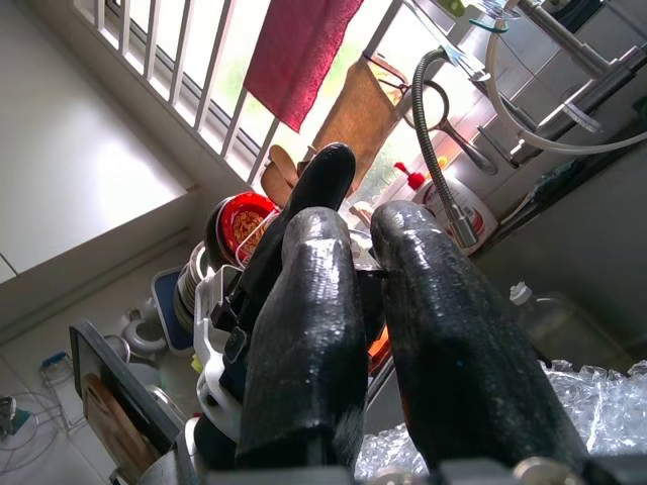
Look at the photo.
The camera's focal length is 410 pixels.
ok so point (x=243, y=42) and point (x=68, y=399), which one is further away from the camera in this shot
(1) point (x=68, y=399)
(2) point (x=243, y=42)
1
does point (x=229, y=243) exceed 1m in distance from the camera
(1) Yes
(2) No
2
Check whether point (x=523, y=69) lies at a greater depth than point (x=246, y=281).
(1) No
(2) Yes
2
